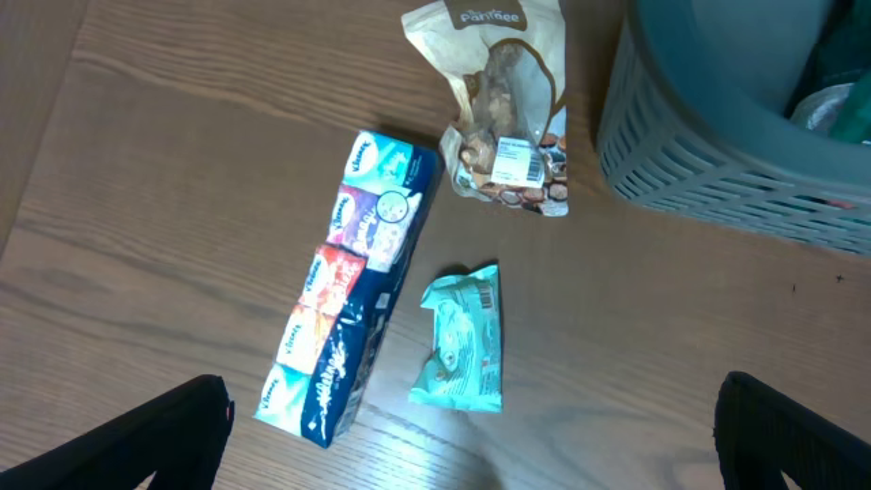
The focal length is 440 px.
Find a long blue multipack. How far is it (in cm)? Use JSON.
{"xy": [340, 313], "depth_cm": 36.5}
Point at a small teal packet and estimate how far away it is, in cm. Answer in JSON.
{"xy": [457, 385], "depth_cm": 37.1}
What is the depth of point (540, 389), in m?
0.403
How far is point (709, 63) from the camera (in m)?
0.140
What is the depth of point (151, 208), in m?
0.460
